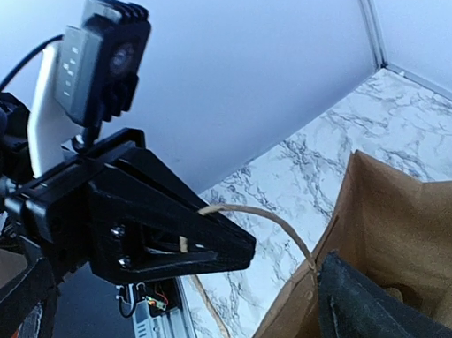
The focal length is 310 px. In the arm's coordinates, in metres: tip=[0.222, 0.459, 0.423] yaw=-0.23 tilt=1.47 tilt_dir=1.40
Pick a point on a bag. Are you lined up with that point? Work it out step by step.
Bag: at (402, 229)
Spot straight below the gripper: below the image
Gap right in the image ≈ 0.121 m
Gap up in the image ≈ 0.079 m
Image right, in the arm's axes = (cos(yaw), sin(yaw)) = (cos(-0.23), sin(-0.23)) = (0.974, -0.228)
Image up, in the arm's axes = (-sin(yaw), cos(yaw)) = (0.228, 0.974)
Move = gap right × image right + gap up × image up = 0.121 × (0.974, -0.228) + 0.079 × (0.228, 0.974) = (0.136, 0.049) m
New position = tip + move = (0.222, 0.459) + (0.136, 0.049) = (0.358, 0.508) m
Length of the move = √(0.136² + 0.049²) = 0.145 m
Lined up (within 0.02 m)? 0.145 ≥ 0.02, so no
